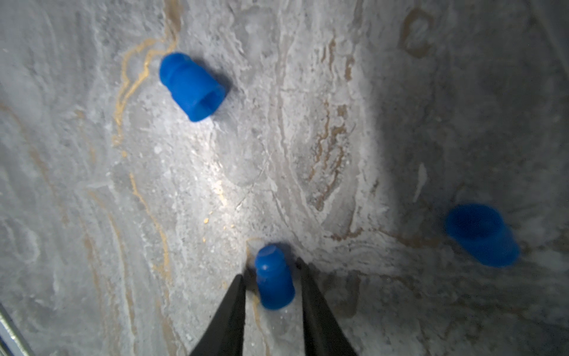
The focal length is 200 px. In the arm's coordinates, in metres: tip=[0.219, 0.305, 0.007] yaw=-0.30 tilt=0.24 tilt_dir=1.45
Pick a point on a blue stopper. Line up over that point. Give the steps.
Blue stopper: at (198, 93)
Going straight down, the gripper lands at: (277, 288)
Error right in the picture ≈ -0.026 m
Error up in the picture ≈ 0.080 m
Picture right, in the arm's axes = (cos(yaw), sin(yaw)) = (cos(-0.30), sin(-0.30)) = (0.955, -0.296)
Picture up, in the arm's axes = (-sin(yaw), cos(yaw)) = (0.296, 0.955)
Move = error right · picture right + error up · picture up = -0.026 · (0.955, -0.296) + 0.080 · (0.296, 0.955) = (-0.001, 0.084) m
New position = tip + move = (0.219, 0.305) + (-0.001, 0.084) = (0.218, 0.389) m
Length of the move = √((-0.001)² + 0.084²) = 0.084 m
Lined up before the move (within 0.02 m)? 0.084 ≥ 0.02, so no
